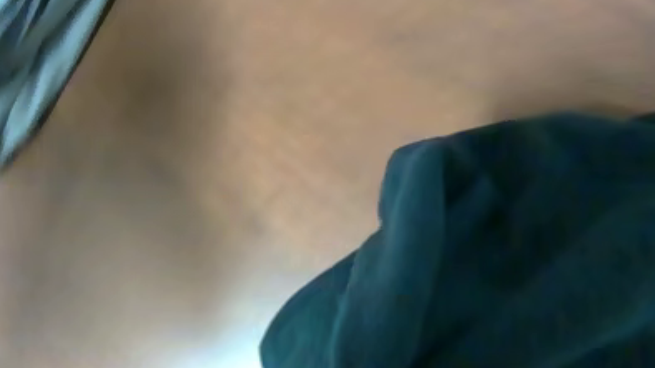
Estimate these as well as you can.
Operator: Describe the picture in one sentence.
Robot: A blurry close view shows dark teal fabric on a brown surface, with part of a grayish striped item in the top left corner.
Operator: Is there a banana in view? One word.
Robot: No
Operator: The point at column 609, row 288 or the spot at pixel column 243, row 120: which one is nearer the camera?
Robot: point at column 609, row 288
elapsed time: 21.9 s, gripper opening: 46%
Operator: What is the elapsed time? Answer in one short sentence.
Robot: The elapsed time is 21.9 s.
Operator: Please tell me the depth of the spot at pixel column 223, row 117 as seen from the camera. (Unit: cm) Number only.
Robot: 36.0
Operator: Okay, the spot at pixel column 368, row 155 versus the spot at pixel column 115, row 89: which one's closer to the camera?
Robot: spot at pixel column 368, row 155
